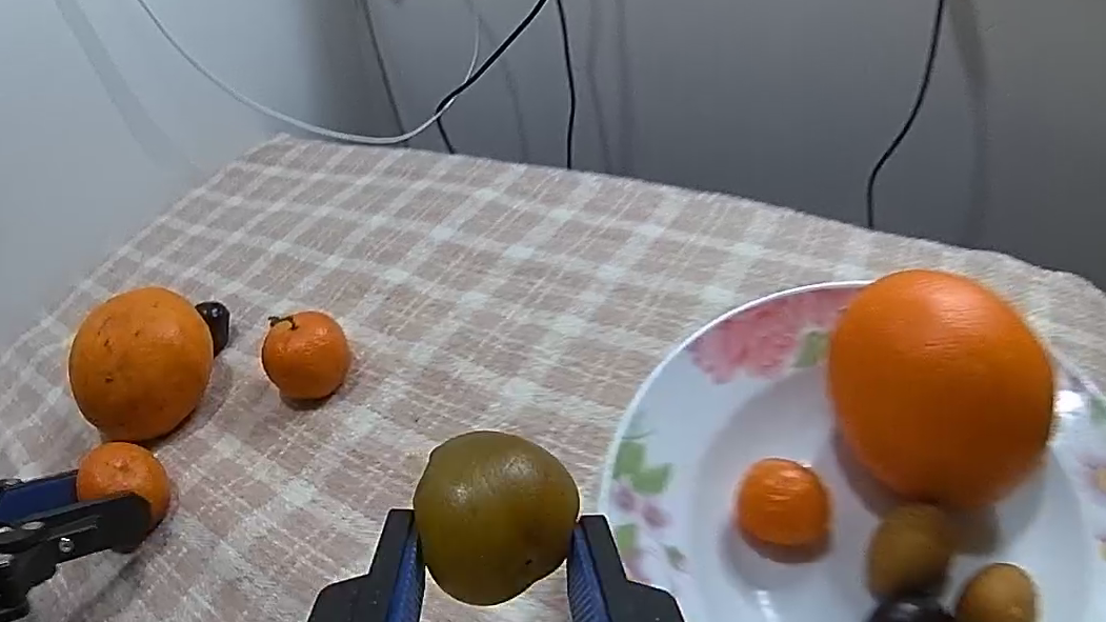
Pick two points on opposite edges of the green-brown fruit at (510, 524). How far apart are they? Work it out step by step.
True span ≈ 3.0 cm
Endpoints: (412, 498), (570, 540)
Apparent span = √((570 - 412)² + (540 - 498)²) = 163 px
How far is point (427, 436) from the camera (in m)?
0.241
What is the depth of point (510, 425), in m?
0.236
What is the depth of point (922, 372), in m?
0.141
